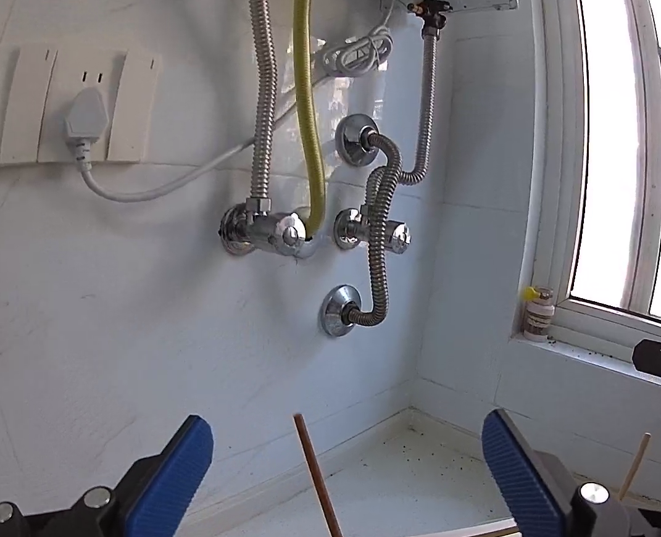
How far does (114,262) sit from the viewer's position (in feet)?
0.87

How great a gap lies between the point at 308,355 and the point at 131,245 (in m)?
0.25

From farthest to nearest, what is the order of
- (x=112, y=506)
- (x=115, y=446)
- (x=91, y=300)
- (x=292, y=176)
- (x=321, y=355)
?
1. (x=321, y=355)
2. (x=292, y=176)
3. (x=115, y=446)
4. (x=91, y=300)
5. (x=112, y=506)

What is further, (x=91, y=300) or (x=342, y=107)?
(x=342, y=107)

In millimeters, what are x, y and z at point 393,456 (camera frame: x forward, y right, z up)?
(548, 100, -298)

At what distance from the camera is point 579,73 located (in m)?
0.47

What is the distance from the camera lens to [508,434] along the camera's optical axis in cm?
9.0

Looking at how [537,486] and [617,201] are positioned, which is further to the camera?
[617,201]

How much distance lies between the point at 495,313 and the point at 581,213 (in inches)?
8.84

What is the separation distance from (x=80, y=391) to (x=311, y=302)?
10.35 inches

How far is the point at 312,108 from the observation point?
1.039 feet

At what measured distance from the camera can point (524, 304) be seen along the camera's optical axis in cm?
52.8

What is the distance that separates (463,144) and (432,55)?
7.51 inches

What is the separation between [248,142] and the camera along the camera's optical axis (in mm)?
318

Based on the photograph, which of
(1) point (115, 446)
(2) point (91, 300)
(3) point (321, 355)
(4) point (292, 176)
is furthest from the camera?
(3) point (321, 355)

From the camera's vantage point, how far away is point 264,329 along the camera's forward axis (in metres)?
0.39

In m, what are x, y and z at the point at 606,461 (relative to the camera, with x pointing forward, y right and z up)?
(0.396, 0.411, -0.271)

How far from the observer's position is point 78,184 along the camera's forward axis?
23.3 cm

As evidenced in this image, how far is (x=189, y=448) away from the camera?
0.303 feet

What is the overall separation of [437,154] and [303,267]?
0.30m

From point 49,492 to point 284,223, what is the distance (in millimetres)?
321

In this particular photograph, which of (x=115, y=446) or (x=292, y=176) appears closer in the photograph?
(x=115, y=446)

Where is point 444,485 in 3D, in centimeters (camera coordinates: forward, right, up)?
(47.3, 16.6, -31.4)
